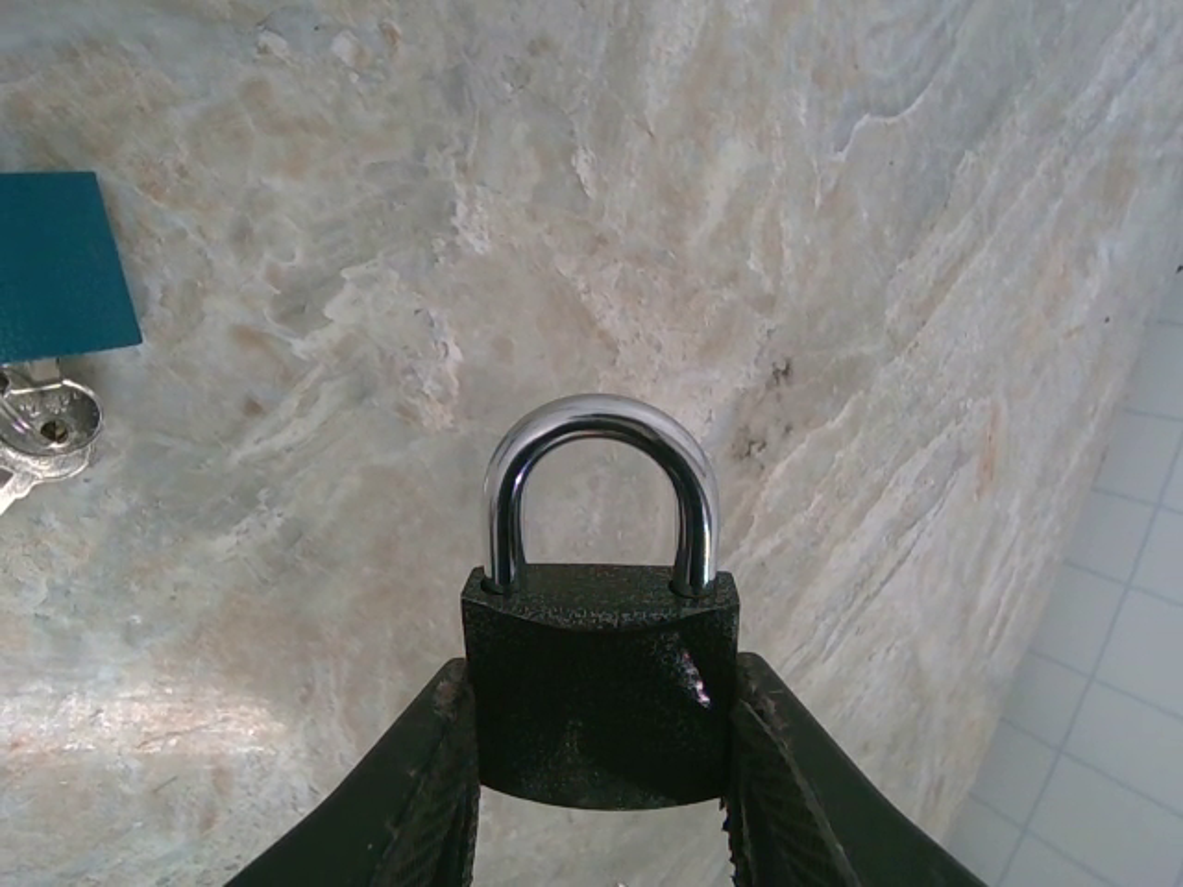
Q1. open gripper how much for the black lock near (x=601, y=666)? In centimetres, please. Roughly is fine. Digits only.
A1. 3

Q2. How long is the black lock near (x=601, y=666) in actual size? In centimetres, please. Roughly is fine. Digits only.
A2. 5

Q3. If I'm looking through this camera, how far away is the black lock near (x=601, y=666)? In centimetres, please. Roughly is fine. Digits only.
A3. 9

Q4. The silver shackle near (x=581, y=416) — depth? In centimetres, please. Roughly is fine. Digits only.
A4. 9

